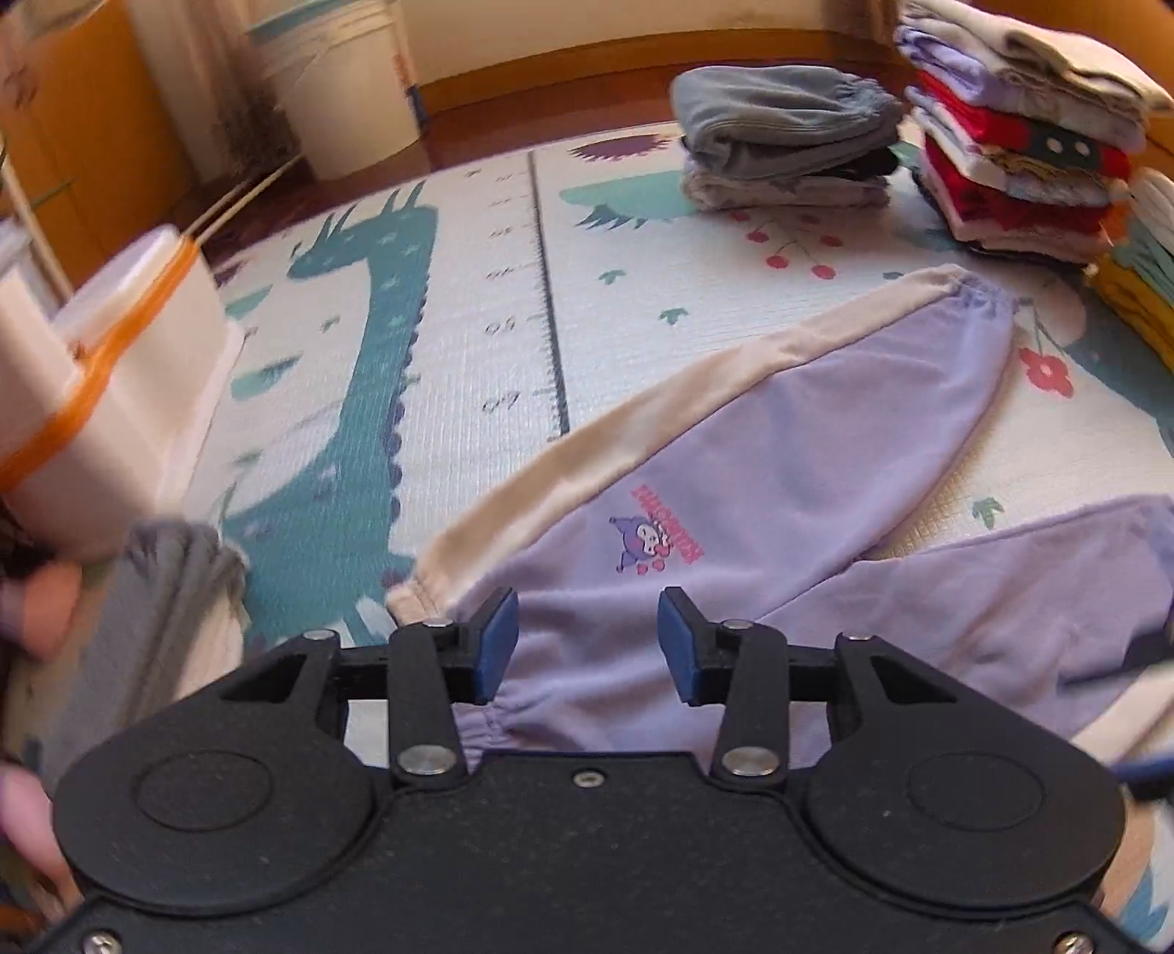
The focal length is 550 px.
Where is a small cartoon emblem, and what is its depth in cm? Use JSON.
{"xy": [646, 541], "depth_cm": 30.9}
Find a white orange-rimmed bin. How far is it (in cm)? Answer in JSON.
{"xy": [156, 359], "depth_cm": 41.6}
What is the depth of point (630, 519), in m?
0.319
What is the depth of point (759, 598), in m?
0.260
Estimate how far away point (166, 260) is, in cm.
43.6
